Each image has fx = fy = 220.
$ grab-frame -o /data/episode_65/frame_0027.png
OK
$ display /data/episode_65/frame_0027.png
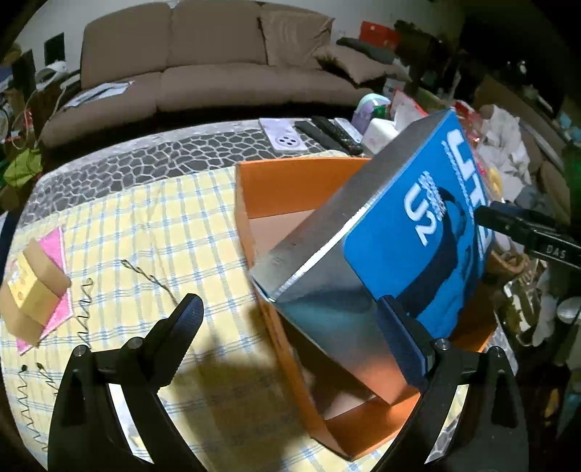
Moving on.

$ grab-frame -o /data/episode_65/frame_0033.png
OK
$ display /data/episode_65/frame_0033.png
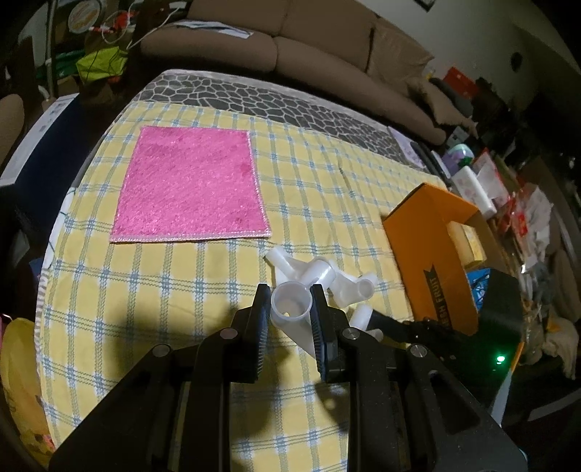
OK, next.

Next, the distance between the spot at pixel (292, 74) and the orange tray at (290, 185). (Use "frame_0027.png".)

My estimate is 109.1 cm.

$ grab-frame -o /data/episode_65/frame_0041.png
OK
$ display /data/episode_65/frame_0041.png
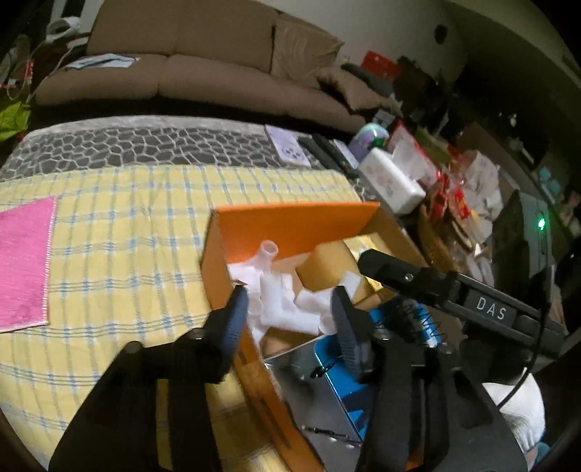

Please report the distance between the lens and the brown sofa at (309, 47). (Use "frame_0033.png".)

93.4 cm.

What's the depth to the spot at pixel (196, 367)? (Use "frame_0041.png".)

Estimated at 5.8 cm.

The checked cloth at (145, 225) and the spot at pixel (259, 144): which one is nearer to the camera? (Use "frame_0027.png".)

Going with the checked cloth at (145, 225).

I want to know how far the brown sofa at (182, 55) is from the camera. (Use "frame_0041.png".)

Roughly 87.1 cm.

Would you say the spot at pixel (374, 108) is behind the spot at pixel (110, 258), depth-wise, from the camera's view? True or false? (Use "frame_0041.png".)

True

